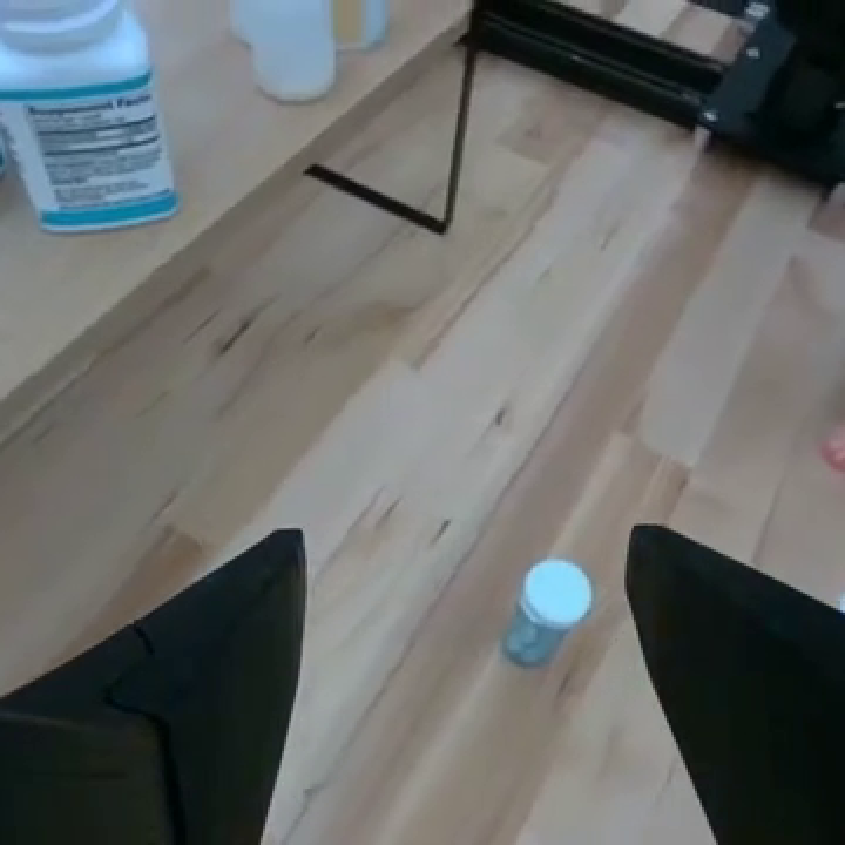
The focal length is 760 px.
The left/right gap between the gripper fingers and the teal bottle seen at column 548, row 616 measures 0.048 m to the right.
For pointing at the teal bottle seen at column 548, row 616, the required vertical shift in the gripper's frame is down.
